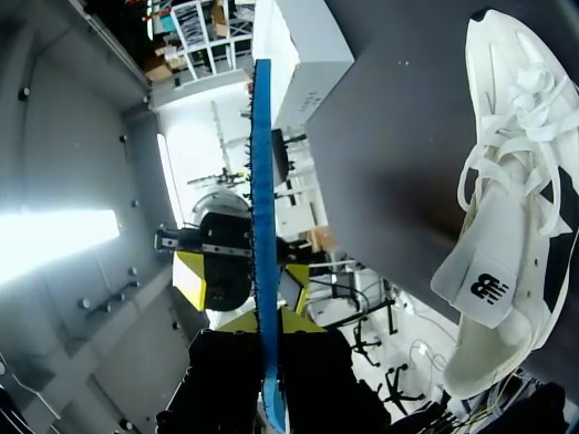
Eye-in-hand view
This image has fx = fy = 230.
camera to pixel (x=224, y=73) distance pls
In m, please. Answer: 4.144 m
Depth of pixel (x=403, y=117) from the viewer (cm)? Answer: 27.4 cm
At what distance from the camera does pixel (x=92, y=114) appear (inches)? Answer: 103.0 in
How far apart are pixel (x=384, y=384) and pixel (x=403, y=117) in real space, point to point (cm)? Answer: 293.9 cm
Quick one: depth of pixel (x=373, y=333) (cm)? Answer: 243.2 cm
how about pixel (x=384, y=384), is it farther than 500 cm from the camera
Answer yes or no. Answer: no
